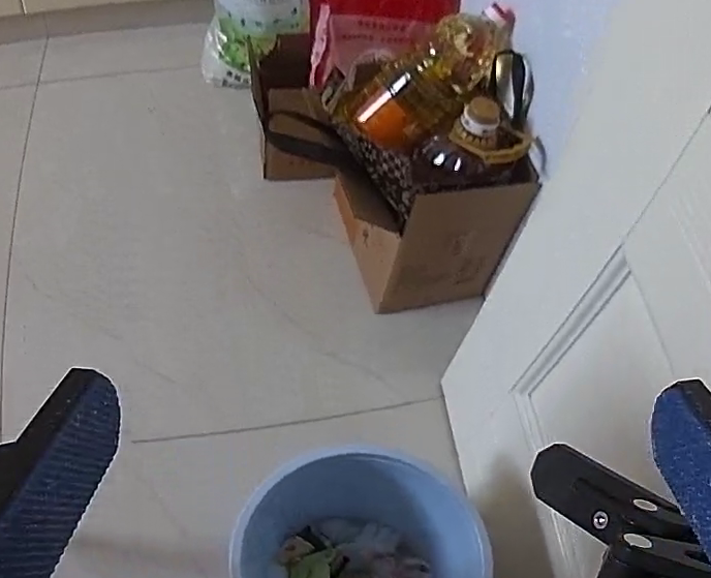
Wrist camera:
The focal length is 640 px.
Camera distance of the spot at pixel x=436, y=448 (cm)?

94.7 cm

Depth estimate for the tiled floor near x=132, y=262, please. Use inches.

42.0 in

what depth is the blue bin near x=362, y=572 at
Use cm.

76.6 cm

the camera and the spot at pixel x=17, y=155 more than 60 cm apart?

yes

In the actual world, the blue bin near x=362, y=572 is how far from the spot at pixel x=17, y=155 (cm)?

98.4 cm

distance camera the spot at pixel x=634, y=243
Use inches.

17.7 in

